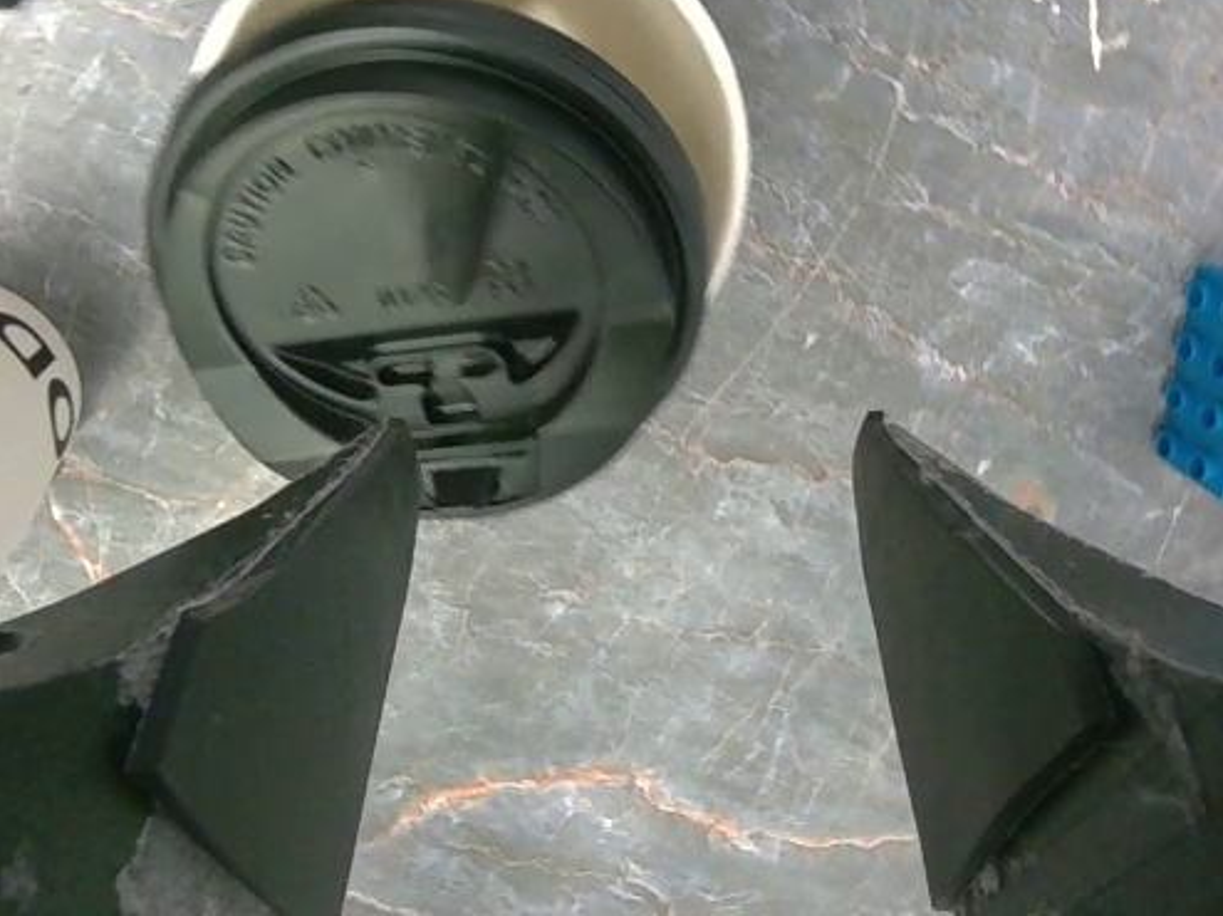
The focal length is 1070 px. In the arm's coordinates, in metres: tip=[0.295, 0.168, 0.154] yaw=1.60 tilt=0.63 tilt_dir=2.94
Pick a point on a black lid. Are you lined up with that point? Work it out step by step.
Black lid: at (429, 241)
Going straight down, the gripper lands at: (609, 386)
Error right in the picture ≈ -0.027 m
Error up in the picture ≈ 0.025 m
Picture right, in the arm's axes = (cos(yaw), sin(yaw)) = (cos(1.60), sin(1.60)) = (-0.029, 1.000)
Picture up, in the arm's axes = (-sin(yaw), cos(yaw)) = (-1.000, -0.029)
Move = error right × picture right + error up × picture up = -0.027 × (-0.029, 1.000) + 0.025 × (-1.000, -0.029) = (-0.024, -0.028) m
Goal = tip + move = (0.295, 0.168) + (-0.024, -0.028) = (0.271, 0.140) m
Length of the move = √((-0.024)² + (-0.028)²) = 0.037 m
Lined up (within 0.02 m)? 0.037 ≥ 0.02, so no
